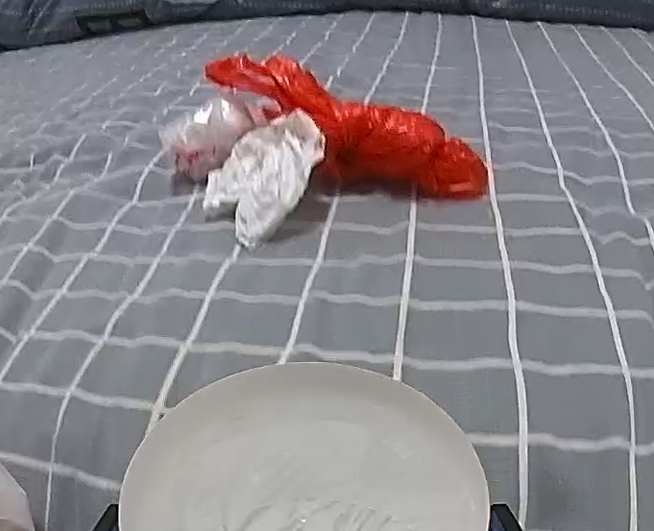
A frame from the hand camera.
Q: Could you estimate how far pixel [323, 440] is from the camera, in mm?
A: 102 millimeters
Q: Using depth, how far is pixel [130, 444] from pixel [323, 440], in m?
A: 0.154 meters
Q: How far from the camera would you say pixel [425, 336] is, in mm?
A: 253 millimeters
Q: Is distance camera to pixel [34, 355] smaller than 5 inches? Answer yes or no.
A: no
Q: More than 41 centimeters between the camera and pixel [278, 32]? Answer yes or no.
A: yes
